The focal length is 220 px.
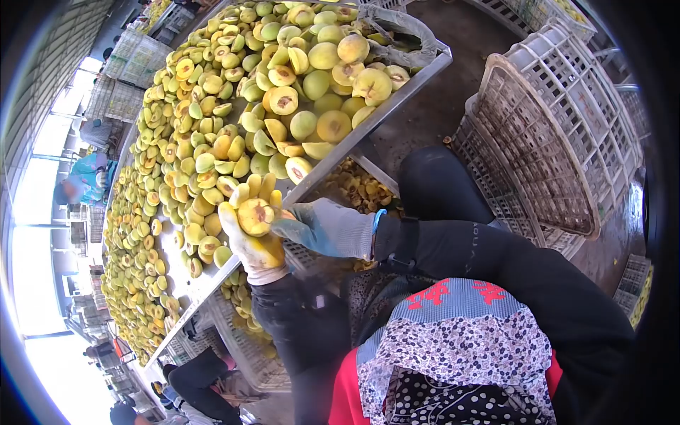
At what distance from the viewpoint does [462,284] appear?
0.207 meters

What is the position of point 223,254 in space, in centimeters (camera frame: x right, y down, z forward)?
(-24.9, 10.7, 46.9)

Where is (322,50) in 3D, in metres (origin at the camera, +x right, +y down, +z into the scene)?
(-0.011, -0.292, 0.320)

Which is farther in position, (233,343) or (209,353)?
(209,353)

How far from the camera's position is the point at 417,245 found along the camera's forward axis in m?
0.247

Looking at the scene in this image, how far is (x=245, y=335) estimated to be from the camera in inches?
30.32

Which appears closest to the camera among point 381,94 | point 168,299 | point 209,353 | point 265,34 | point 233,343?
point 381,94

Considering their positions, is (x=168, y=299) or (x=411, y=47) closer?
(x=411, y=47)

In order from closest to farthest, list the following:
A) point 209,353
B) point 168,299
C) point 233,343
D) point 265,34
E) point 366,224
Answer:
point 366,224 → point 265,34 → point 168,299 → point 233,343 → point 209,353

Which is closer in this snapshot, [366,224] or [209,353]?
[366,224]

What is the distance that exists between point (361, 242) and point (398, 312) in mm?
98

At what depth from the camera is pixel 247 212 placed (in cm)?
29.9

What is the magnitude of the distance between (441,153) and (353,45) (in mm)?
233

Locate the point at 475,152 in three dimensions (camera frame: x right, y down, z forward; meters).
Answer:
(0.459, -0.178, 0.548)

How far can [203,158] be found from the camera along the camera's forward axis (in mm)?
447

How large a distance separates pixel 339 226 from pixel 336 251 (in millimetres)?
34

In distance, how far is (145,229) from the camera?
2.184 ft

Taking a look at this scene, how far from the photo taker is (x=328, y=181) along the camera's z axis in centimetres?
66.9

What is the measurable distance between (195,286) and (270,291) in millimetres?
409

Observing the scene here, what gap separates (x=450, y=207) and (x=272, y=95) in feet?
1.229

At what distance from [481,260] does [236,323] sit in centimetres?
82.9

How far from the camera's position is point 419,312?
20.1 centimetres

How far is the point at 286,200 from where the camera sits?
0.376m
